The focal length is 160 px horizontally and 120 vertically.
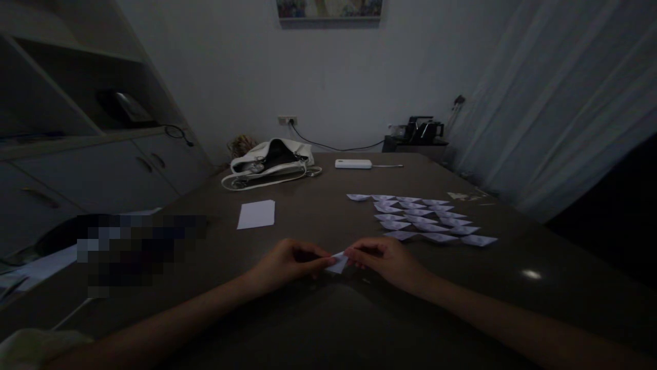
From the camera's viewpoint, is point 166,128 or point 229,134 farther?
point 229,134

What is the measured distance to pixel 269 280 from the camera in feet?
0.655

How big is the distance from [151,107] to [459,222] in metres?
1.566

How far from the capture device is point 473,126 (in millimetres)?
1206

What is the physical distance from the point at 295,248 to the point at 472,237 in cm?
32.7

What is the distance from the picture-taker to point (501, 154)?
40.24 inches

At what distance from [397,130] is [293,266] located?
4.682 ft

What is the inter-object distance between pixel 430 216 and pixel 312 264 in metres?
0.291

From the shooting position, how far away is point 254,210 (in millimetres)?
404

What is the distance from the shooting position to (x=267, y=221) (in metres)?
0.368

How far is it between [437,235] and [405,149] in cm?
110.4

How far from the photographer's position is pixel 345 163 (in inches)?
26.38

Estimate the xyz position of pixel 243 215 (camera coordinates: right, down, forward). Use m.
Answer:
(-0.207, 0.091, 0.385)

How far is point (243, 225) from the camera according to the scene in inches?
14.09

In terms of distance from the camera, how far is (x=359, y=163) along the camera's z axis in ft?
2.185

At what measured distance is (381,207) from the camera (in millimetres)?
399

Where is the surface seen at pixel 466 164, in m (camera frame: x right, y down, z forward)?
(1.038, -0.230, 1.266)

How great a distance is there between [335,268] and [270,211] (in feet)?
0.788

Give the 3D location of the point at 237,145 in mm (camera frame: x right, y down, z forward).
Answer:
(-756, -437, 1313)
